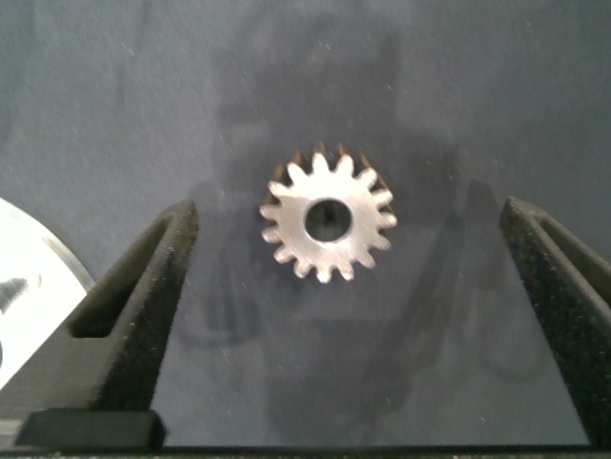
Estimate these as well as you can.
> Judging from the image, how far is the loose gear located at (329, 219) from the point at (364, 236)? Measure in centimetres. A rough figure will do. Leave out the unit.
3
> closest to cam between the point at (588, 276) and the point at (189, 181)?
point at (588, 276)
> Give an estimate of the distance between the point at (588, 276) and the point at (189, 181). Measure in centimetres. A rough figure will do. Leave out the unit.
13
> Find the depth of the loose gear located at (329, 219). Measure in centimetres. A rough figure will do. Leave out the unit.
16
